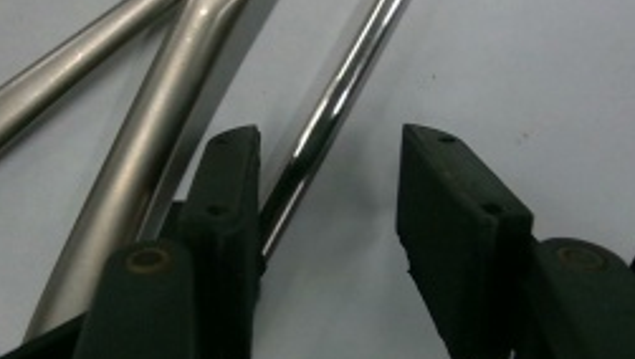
The front-to-back separation from point (567, 251) back to the flat handle at (180, 82) is 1.2 inches.
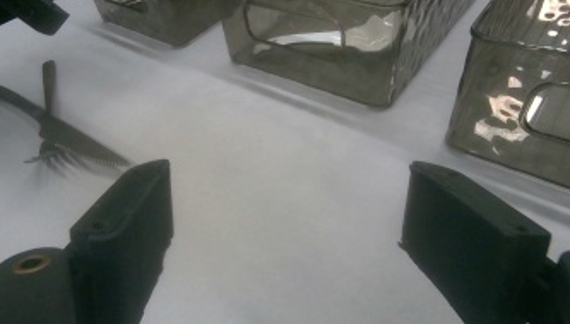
The front-to-back separation from the bin walls at (338, 30) back to the cutlery at (50, 127) is 1.9 inches.
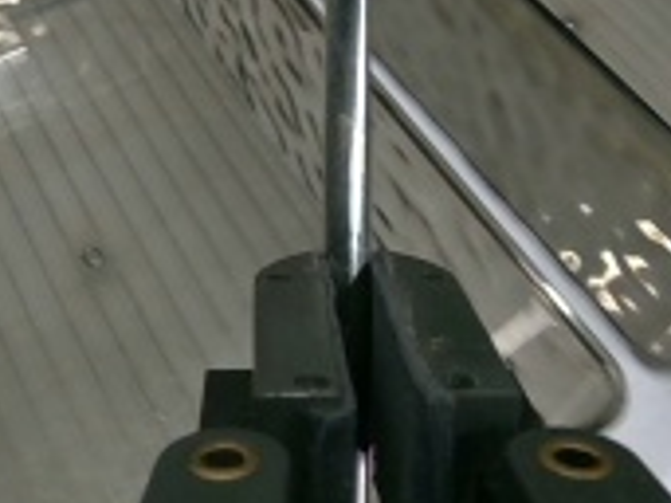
The front-to-back separation from point (512, 434) back to the rod at (347, 29) is 0.9 inches.
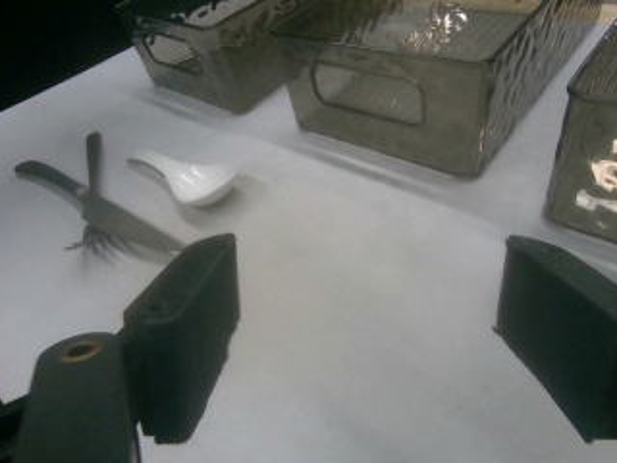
The front-to-back separation from the white spoon at (187, 180) back to the fork at (93, 153) is 2.8 inches.
